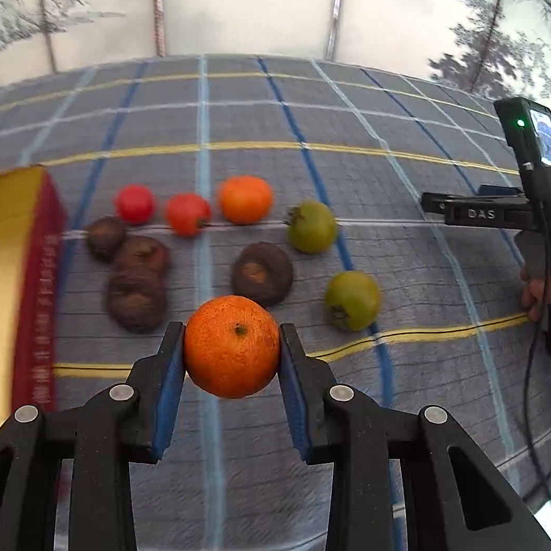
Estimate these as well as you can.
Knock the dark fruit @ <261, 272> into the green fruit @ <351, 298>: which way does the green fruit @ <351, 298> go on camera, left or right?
right
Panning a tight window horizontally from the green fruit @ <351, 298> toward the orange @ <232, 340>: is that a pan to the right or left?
left
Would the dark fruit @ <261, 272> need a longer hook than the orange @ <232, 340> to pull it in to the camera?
yes
